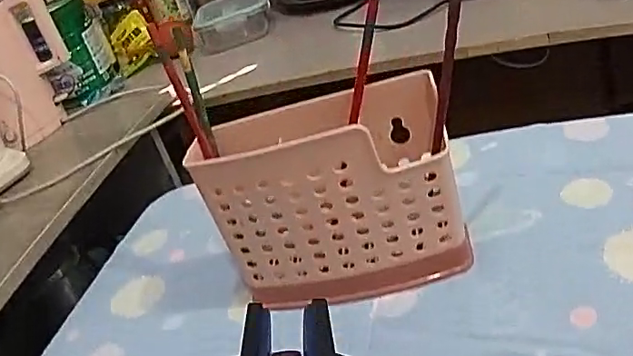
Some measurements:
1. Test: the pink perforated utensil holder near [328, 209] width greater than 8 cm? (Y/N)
Y
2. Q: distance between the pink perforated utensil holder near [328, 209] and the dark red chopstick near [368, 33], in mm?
~132 mm
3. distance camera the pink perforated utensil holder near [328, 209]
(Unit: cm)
~39.8 cm
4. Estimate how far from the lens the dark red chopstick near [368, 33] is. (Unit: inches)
~15.8 in
